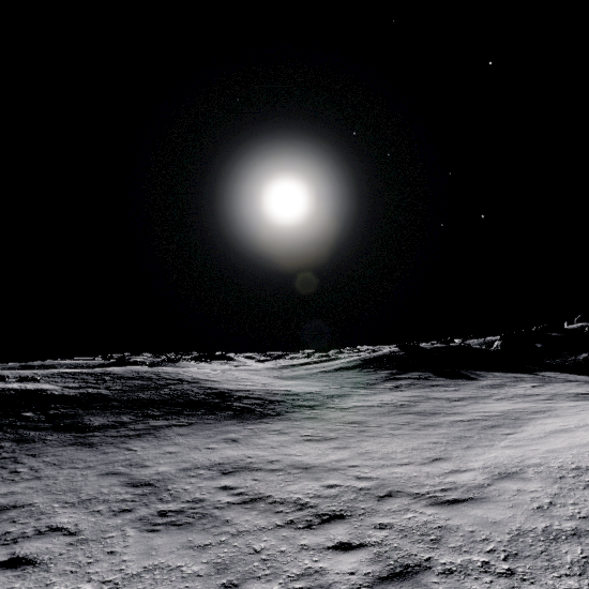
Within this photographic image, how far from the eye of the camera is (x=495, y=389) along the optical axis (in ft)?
66.1

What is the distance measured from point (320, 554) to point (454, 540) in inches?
84.7

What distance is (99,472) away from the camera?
10.3 metres

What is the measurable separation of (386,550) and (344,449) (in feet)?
19.4

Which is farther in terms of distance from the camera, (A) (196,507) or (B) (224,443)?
(B) (224,443)

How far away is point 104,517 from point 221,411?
32.9 feet

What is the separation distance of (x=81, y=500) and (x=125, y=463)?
262 cm

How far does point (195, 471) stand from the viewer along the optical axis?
32.5 ft

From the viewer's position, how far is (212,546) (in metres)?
5.94

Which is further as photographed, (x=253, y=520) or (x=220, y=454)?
(x=220, y=454)

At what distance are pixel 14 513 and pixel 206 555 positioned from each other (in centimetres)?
550

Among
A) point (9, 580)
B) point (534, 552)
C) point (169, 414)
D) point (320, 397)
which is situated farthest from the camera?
point (320, 397)

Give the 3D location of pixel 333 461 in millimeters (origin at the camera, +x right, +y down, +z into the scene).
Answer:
(1183, 5070, 9930)

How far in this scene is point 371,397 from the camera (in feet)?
65.5

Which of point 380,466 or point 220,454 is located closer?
point 380,466

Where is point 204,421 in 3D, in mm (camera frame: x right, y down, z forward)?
(-4199, 6145, 16038)

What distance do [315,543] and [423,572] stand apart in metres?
1.91

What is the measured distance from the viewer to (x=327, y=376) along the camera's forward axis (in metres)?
30.2

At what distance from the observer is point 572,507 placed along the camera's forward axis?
17.4 ft

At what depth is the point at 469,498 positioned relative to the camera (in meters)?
6.43

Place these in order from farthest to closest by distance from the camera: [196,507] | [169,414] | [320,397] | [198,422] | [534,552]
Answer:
[320,397], [169,414], [198,422], [196,507], [534,552]

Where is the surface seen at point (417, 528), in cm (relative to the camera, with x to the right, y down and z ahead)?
(215, 415, 570)

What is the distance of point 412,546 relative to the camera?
5201mm
